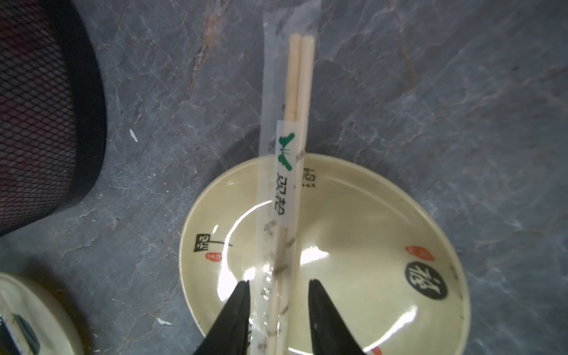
The distance between the lens and the cream plate at (368,230) is 97mm.
The distance between the lens and the surface at (188,298) is 130mm.
The distance between the lens and the surface at (334,187) is 93mm.
The distance between the lens and the surface at (411,278) is 99mm.
The distance between the lens and the surface at (341,328) is 64mm.
The distance between the lens and the surface at (417,201) is 96mm.
